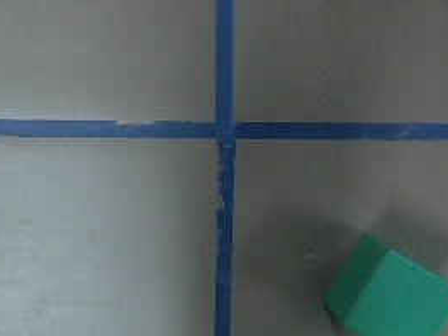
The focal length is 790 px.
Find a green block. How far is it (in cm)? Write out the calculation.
Pixel: (396, 304)
Endpoints: (342, 272), (441, 330)
Size in the image = √((441 − 342)² + (330 − 272)²) = 115 px
Actual size ≈ 6.2 cm
Depth = focal length × actual size ÷ size in the image = 790 × 6.2 ÷ 115 = 42.6 cm
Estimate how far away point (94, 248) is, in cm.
46.9
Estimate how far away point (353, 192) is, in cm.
46.2
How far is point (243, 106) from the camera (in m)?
0.452
